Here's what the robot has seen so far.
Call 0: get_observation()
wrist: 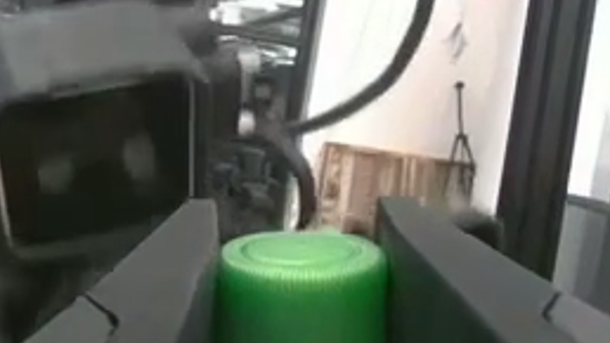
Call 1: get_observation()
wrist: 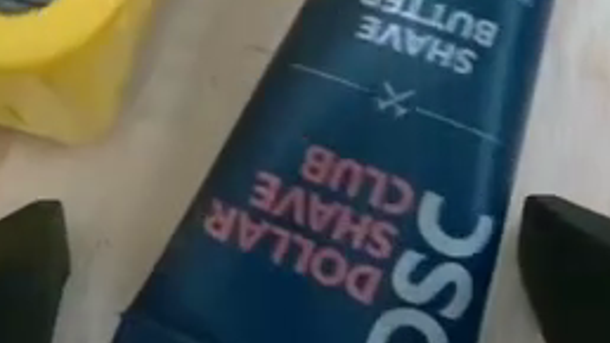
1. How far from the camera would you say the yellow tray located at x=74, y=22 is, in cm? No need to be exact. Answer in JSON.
{"result_cm": 8}
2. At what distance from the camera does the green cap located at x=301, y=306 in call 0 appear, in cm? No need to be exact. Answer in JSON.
{"result_cm": 9}
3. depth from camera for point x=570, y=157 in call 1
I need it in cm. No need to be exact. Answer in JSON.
{"result_cm": 13}
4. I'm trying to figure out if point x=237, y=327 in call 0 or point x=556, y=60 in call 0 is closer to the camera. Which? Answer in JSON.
{"result": "point x=237, y=327 in call 0"}
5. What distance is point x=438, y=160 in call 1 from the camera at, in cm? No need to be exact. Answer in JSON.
{"result_cm": 10}
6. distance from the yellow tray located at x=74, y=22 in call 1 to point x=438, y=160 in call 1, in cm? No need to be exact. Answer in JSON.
{"result_cm": 5}
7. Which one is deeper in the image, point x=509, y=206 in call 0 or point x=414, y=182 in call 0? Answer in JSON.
{"result": "point x=414, y=182 in call 0"}
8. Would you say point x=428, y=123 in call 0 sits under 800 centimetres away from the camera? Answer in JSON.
{"result": true}
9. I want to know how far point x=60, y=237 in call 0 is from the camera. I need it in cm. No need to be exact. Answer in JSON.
{"result_cm": 17}
